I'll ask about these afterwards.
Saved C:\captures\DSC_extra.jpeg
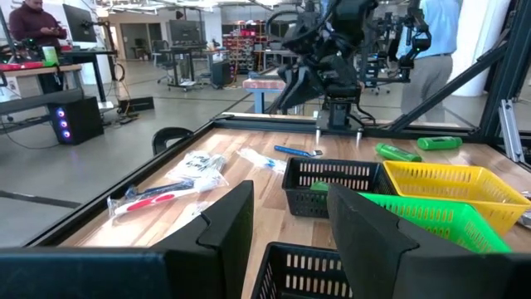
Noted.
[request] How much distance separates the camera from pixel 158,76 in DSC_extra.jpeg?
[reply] 15.0 feet
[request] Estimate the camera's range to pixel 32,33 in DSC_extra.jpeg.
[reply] 9.4 feet
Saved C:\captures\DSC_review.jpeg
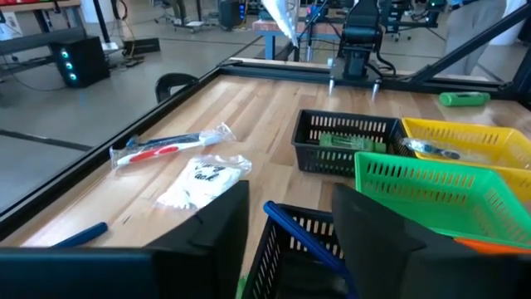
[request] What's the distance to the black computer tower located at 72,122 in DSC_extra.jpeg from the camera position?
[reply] 9.2 feet
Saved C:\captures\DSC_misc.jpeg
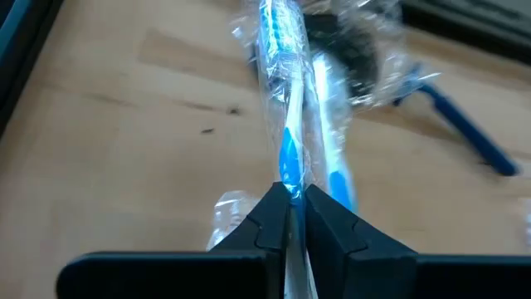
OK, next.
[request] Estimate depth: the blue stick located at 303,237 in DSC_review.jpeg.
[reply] 0.8 feet
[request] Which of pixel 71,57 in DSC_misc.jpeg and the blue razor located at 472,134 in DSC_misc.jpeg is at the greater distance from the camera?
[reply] the blue razor located at 472,134 in DSC_misc.jpeg
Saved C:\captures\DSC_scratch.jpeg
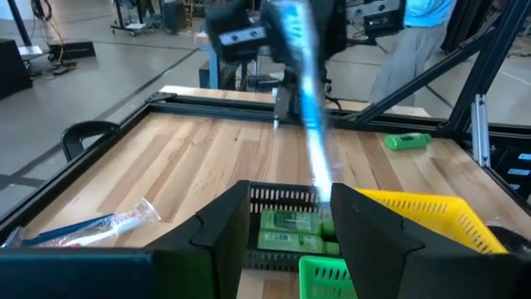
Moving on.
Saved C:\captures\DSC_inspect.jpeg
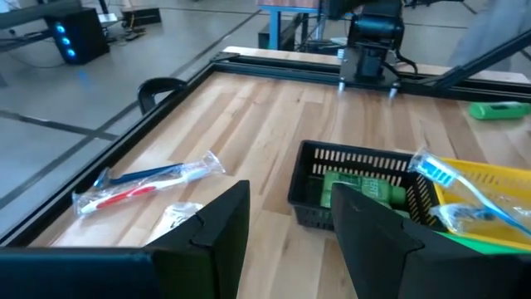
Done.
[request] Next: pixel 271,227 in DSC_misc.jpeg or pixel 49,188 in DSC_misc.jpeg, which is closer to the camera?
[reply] pixel 271,227 in DSC_misc.jpeg
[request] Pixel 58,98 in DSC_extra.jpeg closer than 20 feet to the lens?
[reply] yes
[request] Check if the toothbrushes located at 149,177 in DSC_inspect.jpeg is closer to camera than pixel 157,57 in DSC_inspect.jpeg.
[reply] yes
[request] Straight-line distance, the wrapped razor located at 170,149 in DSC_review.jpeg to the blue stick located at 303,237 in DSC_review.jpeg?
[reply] 0.9 feet
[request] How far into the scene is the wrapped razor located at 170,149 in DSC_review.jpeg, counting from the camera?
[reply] 1.4 feet
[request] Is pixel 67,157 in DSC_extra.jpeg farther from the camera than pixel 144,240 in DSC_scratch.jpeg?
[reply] yes
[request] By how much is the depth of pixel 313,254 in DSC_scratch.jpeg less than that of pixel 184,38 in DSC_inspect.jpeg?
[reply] 11.0 feet
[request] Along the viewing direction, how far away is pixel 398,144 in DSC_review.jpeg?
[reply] 1.2 feet
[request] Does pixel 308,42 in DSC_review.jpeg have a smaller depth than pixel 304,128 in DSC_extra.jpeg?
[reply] no
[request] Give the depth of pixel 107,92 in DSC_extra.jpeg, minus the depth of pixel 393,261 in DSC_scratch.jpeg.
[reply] 11.8 feet
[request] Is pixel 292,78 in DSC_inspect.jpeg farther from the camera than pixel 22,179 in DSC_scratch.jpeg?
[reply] no
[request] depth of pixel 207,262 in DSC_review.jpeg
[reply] 0.2 feet
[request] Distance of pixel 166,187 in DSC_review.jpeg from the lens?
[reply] 1.2 feet
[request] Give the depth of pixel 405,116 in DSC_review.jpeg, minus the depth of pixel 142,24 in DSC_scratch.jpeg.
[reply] -15.3 feet
